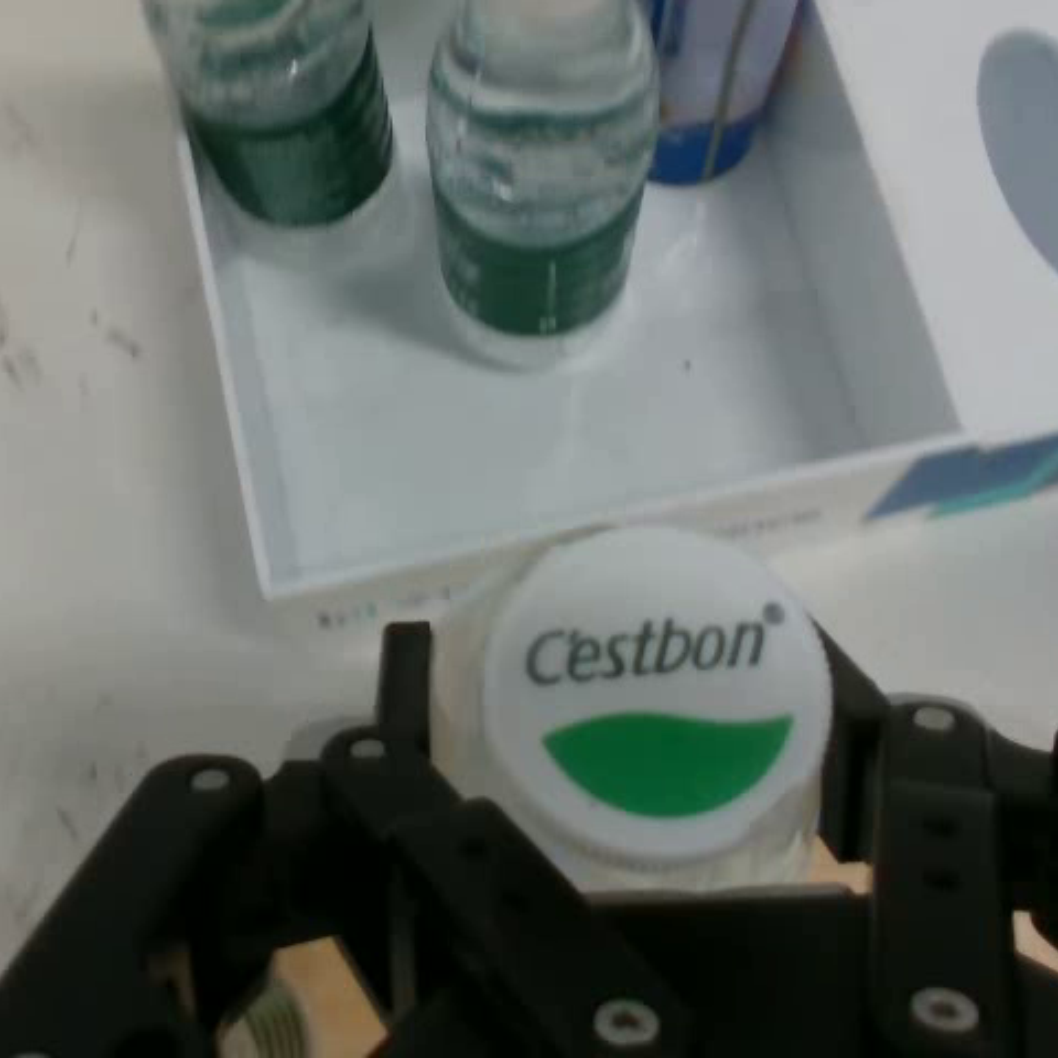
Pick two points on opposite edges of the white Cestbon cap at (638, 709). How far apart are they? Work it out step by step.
Actual span: about 4.6 cm
Opposite edges: (433, 709), (832, 709)
Span in pixels = 832 - 433 = 399 px
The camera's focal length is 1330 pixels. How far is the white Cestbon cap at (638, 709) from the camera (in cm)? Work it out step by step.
Distance from the camera = focal length * actual span / span in pixels = 1330 * 4.6 / 399 = 15.3 cm
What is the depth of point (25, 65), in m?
0.511
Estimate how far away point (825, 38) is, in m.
0.394
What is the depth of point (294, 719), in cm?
43.0
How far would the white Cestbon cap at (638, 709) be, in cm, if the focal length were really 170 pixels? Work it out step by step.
Distance from the camera = focal length * actual span / span in pixels = 170 * 4.6 / 399 = 2.0 cm
